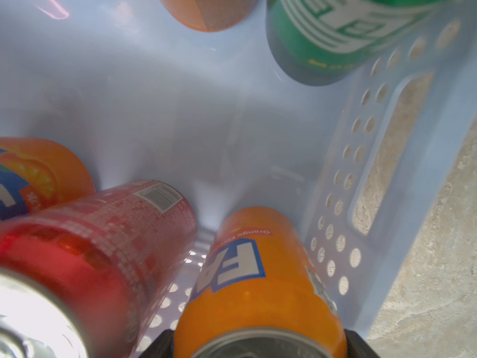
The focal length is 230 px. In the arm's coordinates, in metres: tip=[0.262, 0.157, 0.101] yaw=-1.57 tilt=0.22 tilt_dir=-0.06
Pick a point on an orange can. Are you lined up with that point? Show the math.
Orange can: at (259, 276)
Spot straight below the gripper: (257, 249)
Offset right in the picture: about 0.000 m
Offset up in the picture: about 0.029 m (as if seen from straight overhead; perspective puts the point's pixel below the landing spot)
Picture right, in the arm's axes = (cos(yaw), sin(yaw)) = (cos(-1.57), sin(-1.57)) = (0.001, -1.000)
Picture up, in the arm's axes = (-sin(yaw), cos(yaw)) = (1.000, 0.001)
Move = offset right * picture right + offset up * picture up = 0.000 * (0.001, -1.000) + 0.029 * (1.000, 0.001) = (0.029, 0.000) m
New position = tip + move = (0.262, 0.157) + (0.029, 0.000) = (0.291, 0.157) m
Length of the move = sqrt(0.029^2 + 0.000^2) = 0.029 m
Lined up (within 0.02 m)? 0.029 >= 0.02, so no
